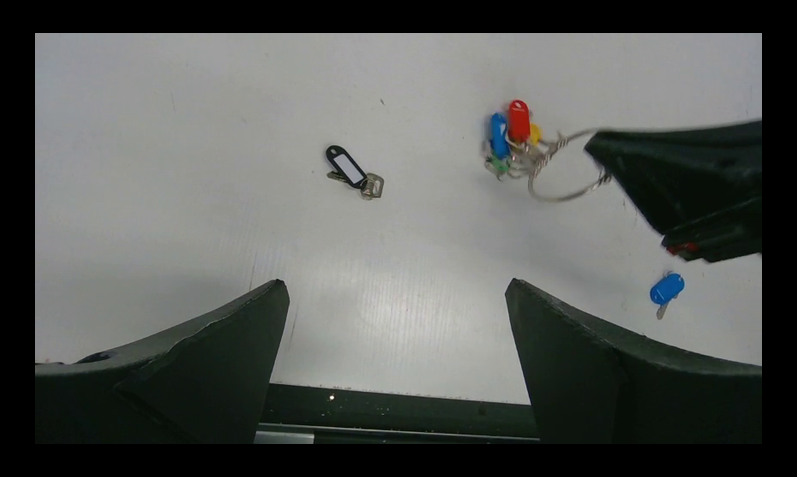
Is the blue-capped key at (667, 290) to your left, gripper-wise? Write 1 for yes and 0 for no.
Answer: 0
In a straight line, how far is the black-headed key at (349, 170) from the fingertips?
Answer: 8.5 inches.
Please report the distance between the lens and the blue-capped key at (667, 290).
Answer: 16.7 inches.
